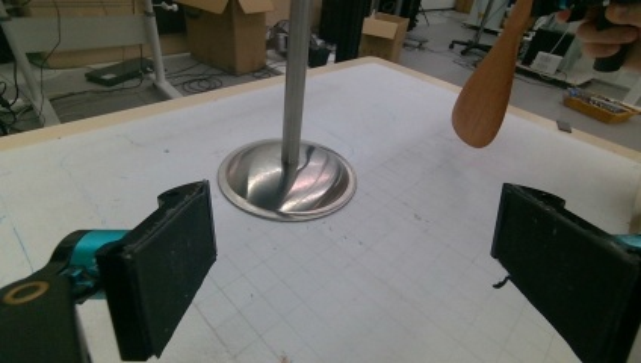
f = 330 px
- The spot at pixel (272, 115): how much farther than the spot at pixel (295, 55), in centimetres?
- About 19.6 centimetres.
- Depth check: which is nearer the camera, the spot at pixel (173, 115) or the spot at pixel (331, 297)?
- The spot at pixel (331, 297) is in front.
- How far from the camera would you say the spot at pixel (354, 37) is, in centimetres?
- Depth: 165.8 centimetres.
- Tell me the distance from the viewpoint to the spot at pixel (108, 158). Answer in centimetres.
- Somewhere near 35.3 centimetres.
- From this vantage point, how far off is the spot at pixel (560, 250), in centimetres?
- It's roughly 6.9 centimetres from the lens.
